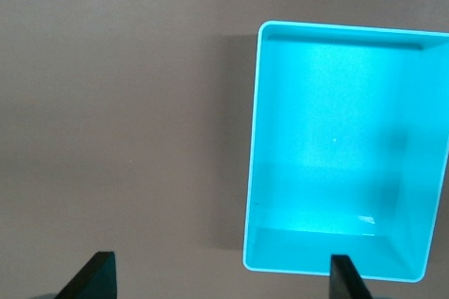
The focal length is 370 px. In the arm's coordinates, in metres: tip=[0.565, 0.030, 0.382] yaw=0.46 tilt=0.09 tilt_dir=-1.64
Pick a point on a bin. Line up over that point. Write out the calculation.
Bin: at (263, 136)
Spot straight below the gripper: (249, 131)
Gap right in the image ≈ 0.017 m
Gap up in the image ≈ -0.027 m
Image right, in the arm's axes = (cos(yaw), sin(yaw)) = (cos(0.46), sin(0.46)) = (0.896, 0.444)
Image up, in the arm's axes = (-sin(yaw), cos(yaw)) = (-0.444, 0.896)
Move = gap right · image right + gap up · image up = 0.017 · (0.896, 0.444) + (-0.027) · (-0.444, 0.896) = (0.027, -0.017) m
New position = tip + move = (0.565, 0.030) + (0.027, -0.017) = (0.592, 0.013) m
Distance to move = √(0.027² + (-0.017)²) = 0.032 m
Lined up to begin with (within 0.02 m)? 0.032 ≥ 0.02, so no
